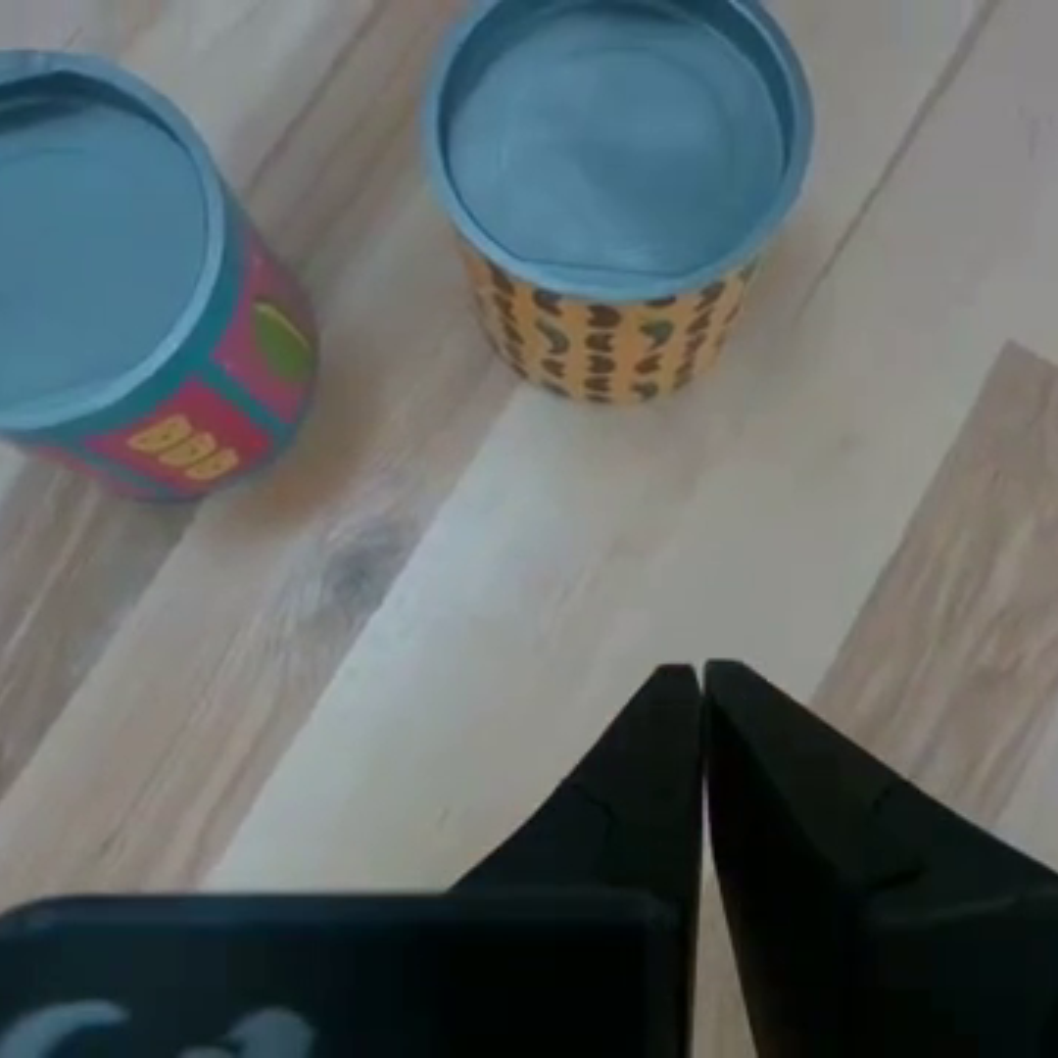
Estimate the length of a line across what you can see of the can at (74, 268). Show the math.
True size ≈ 6.2 cm
Endpoints: (10, 440), (143, 85)
Apparent size = √((143 − 10)² + (440 − 85)²) = 379 px
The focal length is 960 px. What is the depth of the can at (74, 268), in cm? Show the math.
Distance = focal length × true size ÷ apparent size = 960 × 6.2 ÷ 379 = 15.7 cm
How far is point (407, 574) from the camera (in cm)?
20.0
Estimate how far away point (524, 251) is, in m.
0.155
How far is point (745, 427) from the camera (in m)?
0.208
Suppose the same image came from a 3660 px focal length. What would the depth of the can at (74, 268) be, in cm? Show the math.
Distance = focal length × true size ÷ apparent size = 3660 × 6.2 ÷ 379 = 59.9 cm
